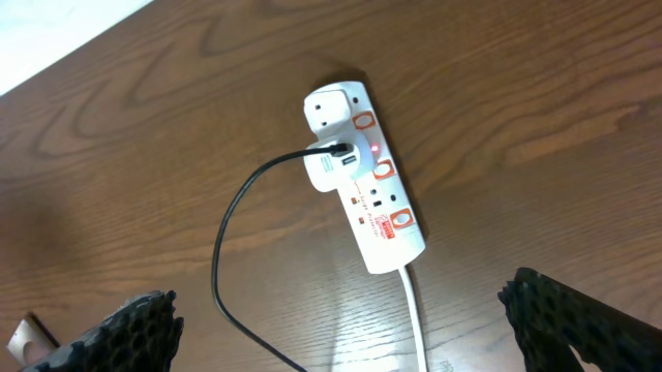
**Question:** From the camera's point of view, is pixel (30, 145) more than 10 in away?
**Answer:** yes

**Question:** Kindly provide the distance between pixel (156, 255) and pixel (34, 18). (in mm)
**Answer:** 331 mm

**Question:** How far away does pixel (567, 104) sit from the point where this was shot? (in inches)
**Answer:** 12.8 in

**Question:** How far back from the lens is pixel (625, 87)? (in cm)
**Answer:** 31.2 cm

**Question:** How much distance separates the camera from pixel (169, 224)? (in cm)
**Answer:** 45.4 cm

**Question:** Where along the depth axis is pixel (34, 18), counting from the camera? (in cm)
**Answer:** 40.9 cm

